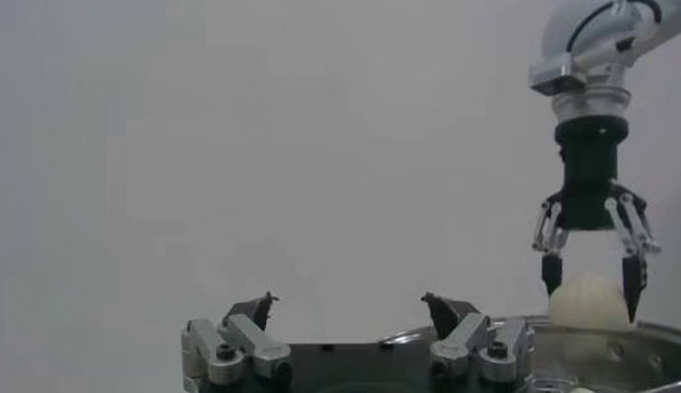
Operator: How far back from the lens is the surface at (340, 290)?
A: 98.9 inches
B: 27.9 inches
C: 14.8 inches
D: 52.5 inches
Robot: B
Operator: Determine whether the surface at (655, 308) or the surface at (134, 103) is closer to the camera.
A: the surface at (134, 103)
B: the surface at (655, 308)
Robot: A
Operator: Estimate the camera's range to the surface at (233, 18).
A: 28.3 inches
B: 14.6 inches
C: 7.6 inches
Robot: A
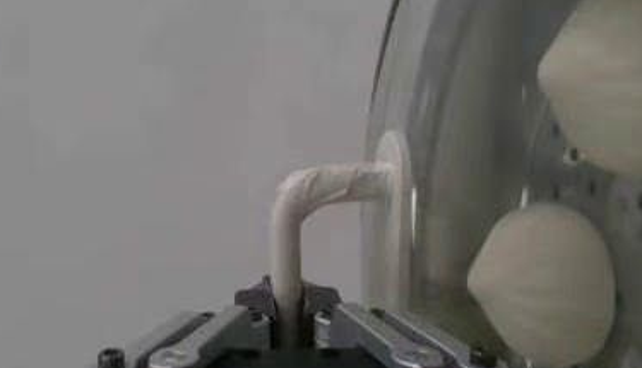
Operator: How far back from the lens is the surface at (593, 252)?
A: 10.7 inches
B: 15.1 inches
Robot: A
Operator: Estimate the camera's range to the surface at (267, 141).
A: 21.0 inches
B: 34.0 inches
Robot: A
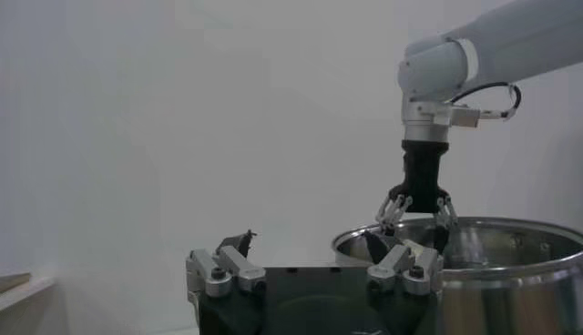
Operator: How far back from the lens is the surface at (446, 212)?
A: 5.7 inches
B: 17.2 inches
C: 8.2 inches
D: 11.9 inches
Robot: B
Operator: Estimate the camera's range to the surface at (524, 27).
A: 12.6 inches
B: 3.9 inches
C: 7.0 inches
D: 22.6 inches
Robot: A
